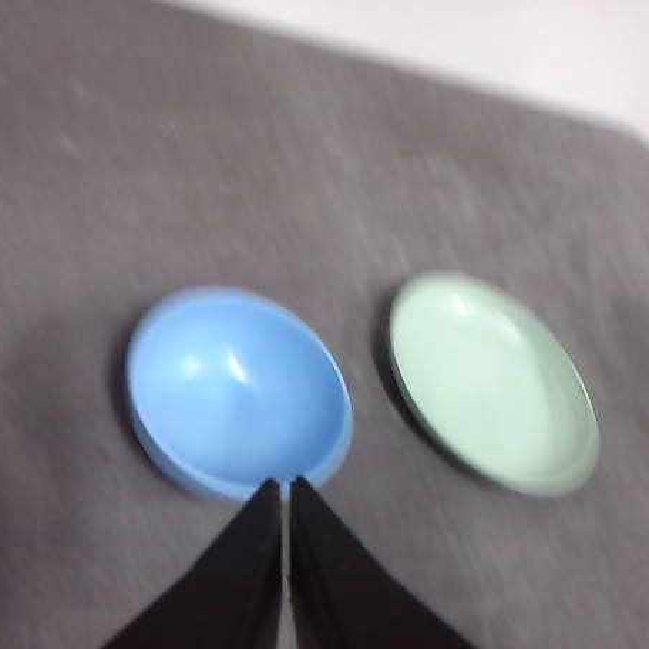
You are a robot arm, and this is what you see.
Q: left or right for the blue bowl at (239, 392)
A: Left.
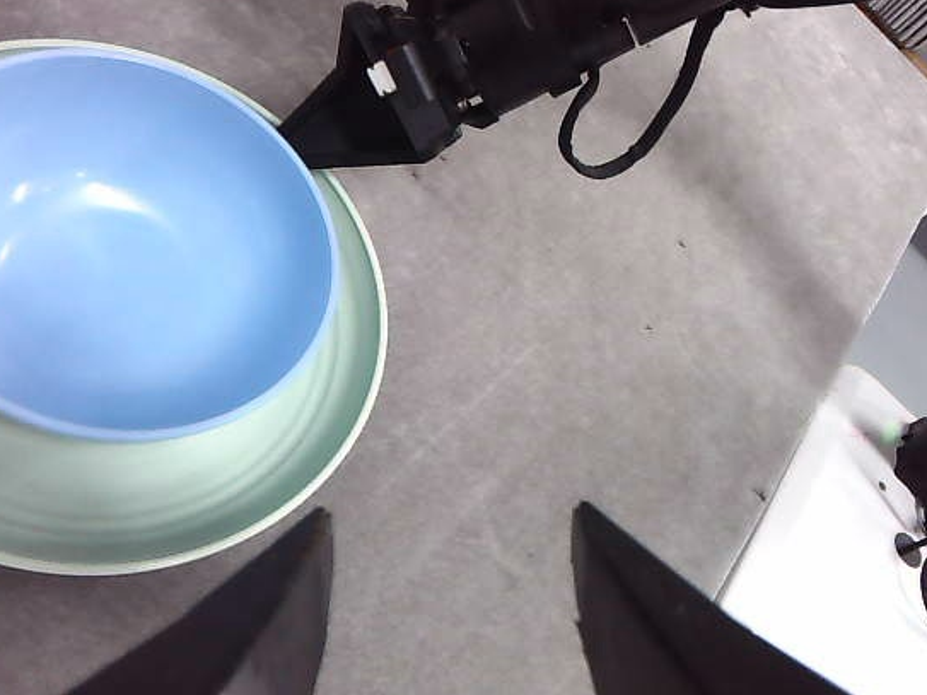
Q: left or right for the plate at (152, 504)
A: Left.
